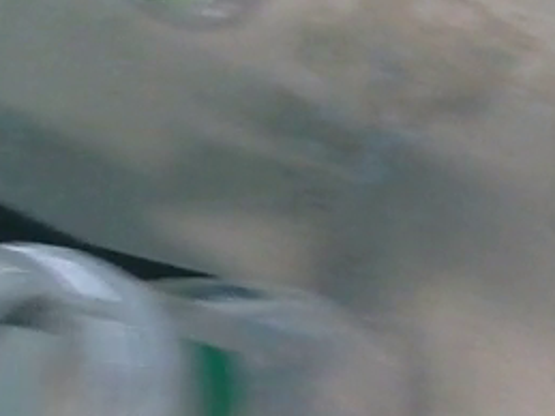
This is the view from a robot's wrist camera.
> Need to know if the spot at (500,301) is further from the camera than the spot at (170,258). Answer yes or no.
no
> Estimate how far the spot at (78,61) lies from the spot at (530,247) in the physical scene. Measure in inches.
7.7 inches
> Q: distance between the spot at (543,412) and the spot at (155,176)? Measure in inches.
6.4 inches
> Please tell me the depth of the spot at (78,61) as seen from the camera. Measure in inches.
13.7 inches
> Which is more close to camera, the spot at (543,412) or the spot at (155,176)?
the spot at (543,412)
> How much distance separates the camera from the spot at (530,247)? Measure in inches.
9.8 inches
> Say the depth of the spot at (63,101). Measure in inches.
13.6 inches
